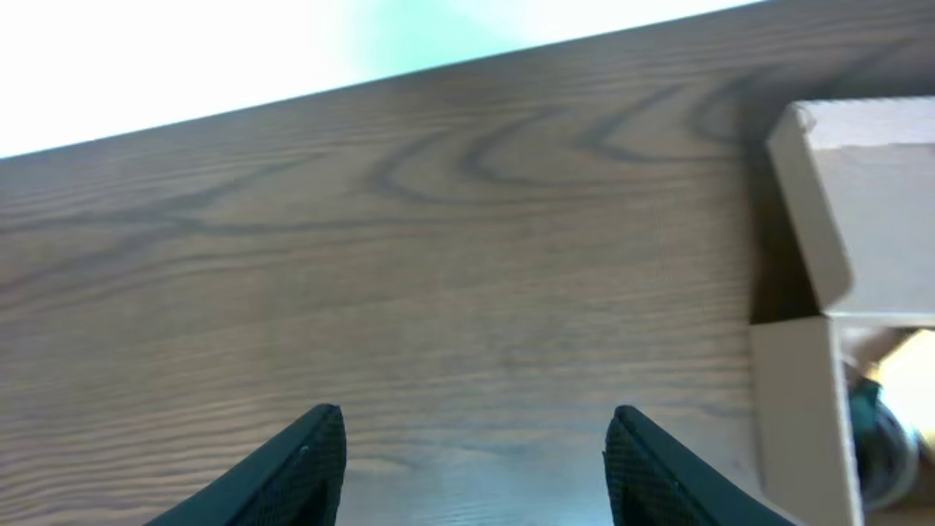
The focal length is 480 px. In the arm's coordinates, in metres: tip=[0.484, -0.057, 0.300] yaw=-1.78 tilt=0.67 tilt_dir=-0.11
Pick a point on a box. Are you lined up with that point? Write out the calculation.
Box: at (852, 146)
Spot straight below the gripper: (495, 381)
Error right in the picture ≈ 0.257 m
Error up in the picture ≈ 0.169 m
Picture right, in the arm's axes = (cos(yaw), sin(yaw)) = (cos(-1.78), sin(-1.78)) = (-0.208, -0.978)
Picture up, in the arm's axes = (-sin(yaw), cos(yaw)) = (0.978, -0.208)
Move = error right * picture right + error up * picture up = 0.257 * (-0.208, -0.978) + 0.169 * (0.978, -0.208) = (0.112, -0.286) m
New position = tip + move = (0.484, -0.057) + (0.112, -0.286) = (0.596, -0.343) m
Length of the move = sqrt(0.112^2 + (-0.286)^2) = 0.307 m
Lined up (within 0.02 m)? 0.307 >= 0.02, so no
